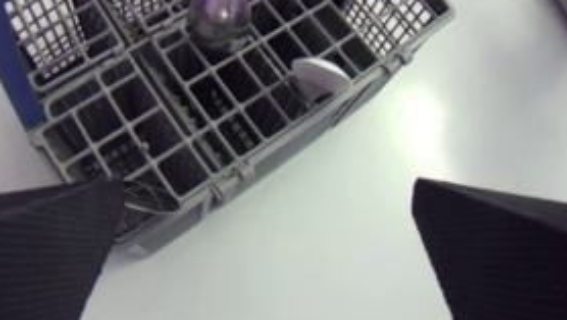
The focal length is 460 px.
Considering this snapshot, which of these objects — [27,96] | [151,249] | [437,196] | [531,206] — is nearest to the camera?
[531,206]

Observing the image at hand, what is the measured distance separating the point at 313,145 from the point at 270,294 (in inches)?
4.29

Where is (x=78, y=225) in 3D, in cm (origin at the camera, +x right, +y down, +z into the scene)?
(-4.1, 1.4, 8.7)

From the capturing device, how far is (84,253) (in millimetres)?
90

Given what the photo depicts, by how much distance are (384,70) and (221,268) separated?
6.43 inches

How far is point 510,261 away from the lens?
0.228 ft

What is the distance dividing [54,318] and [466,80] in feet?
1.214

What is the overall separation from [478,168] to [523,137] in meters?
0.062

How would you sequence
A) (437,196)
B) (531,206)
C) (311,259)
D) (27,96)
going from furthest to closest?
(311,259) → (27,96) → (437,196) → (531,206)

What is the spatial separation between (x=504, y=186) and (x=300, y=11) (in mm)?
241

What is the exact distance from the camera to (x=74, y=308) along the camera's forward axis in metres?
0.086

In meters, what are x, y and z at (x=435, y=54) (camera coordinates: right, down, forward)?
(0.131, -0.087, 0.373)

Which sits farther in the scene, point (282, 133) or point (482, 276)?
point (282, 133)

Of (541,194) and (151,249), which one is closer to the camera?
(151,249)

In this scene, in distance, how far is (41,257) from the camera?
0.073 metres

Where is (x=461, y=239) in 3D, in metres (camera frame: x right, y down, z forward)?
(0.035, 0.017, 0.086)

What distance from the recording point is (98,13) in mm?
196

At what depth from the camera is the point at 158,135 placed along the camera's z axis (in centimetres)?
19.3

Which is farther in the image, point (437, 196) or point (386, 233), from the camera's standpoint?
point (386, 233)

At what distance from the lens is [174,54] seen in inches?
7.88

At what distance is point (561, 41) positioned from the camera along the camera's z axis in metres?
0.416

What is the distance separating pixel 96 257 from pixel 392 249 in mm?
257

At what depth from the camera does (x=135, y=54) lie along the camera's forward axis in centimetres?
19.7
